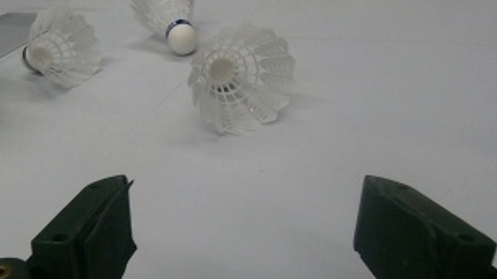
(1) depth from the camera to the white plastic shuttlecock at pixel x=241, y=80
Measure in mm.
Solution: approx. 221 mm
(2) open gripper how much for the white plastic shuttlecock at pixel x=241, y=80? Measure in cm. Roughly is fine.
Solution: approx. 6 cm
